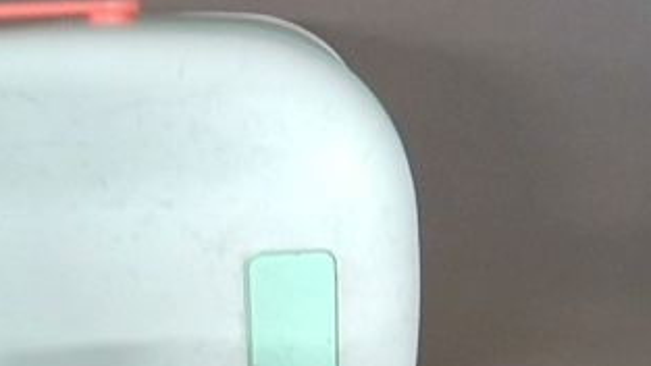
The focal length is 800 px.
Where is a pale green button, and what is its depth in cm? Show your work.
Pixel: (292, 283)
Edges: (248, 324), (336, 322)
Size in pixels = √((336 − 248)² + (324 − 322)²) = 88 px
Real size ≈ 2.5 cm
Depth = focal length × real size ÷ size in pixels = 800 × 2.5 ÷ 88 = 22.7 cm
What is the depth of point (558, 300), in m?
0.425
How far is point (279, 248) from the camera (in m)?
0.225
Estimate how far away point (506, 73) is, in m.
0.397
